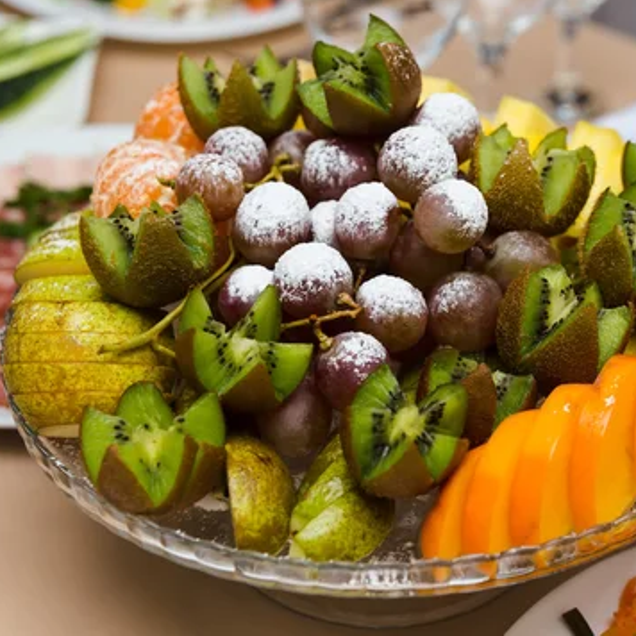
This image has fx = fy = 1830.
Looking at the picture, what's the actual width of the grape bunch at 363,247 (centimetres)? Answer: 13.3
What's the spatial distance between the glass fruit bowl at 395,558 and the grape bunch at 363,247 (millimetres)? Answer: 110
